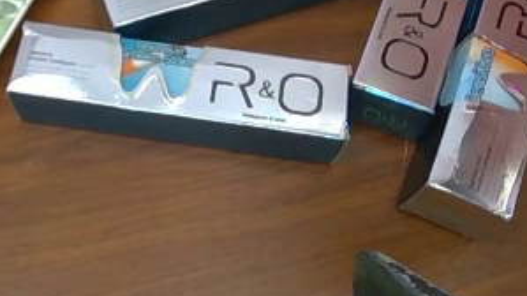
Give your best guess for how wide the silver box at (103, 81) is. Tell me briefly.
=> Somewhere near 5.3 cm.
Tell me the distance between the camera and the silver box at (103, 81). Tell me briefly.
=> It's 37.5 cm away.
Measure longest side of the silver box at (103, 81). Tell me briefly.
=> It's 18.3 cm long.
